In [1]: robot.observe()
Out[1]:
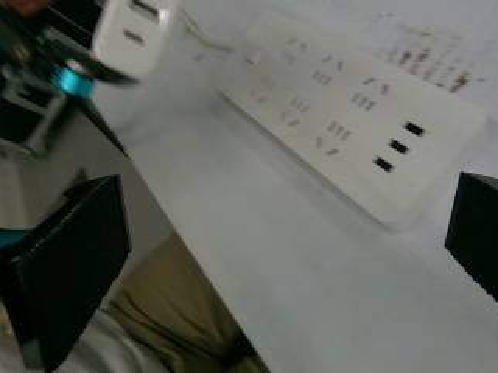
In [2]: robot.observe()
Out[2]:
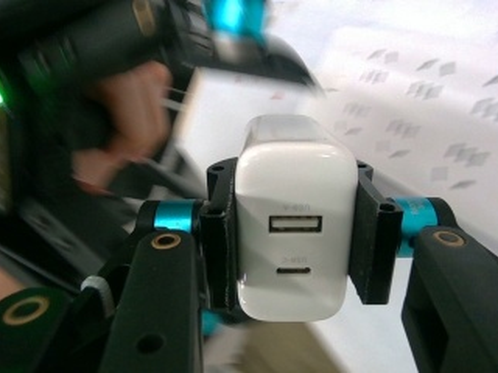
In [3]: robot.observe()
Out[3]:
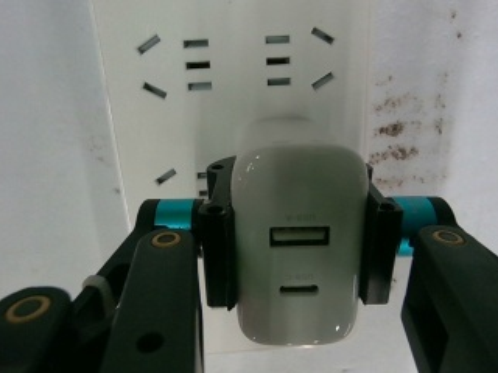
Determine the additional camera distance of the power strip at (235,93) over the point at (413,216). Approx. 22 millimeters.
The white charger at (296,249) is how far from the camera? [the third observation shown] Approx. 85 millimeters.
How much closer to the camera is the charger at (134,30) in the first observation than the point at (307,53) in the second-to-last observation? 194 millimeters.
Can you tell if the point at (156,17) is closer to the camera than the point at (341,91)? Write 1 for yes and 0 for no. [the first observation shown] 1
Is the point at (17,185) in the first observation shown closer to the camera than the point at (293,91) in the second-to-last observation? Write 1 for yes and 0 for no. 0
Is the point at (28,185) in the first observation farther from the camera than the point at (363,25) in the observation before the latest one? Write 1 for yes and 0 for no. 1
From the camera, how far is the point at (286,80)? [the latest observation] Approx. 108 millimeters.
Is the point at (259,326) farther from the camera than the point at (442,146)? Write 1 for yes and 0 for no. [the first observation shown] 1
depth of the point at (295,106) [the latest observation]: Approx. 110 millimeters.
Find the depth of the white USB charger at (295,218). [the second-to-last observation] Approx. 92 millimeters.
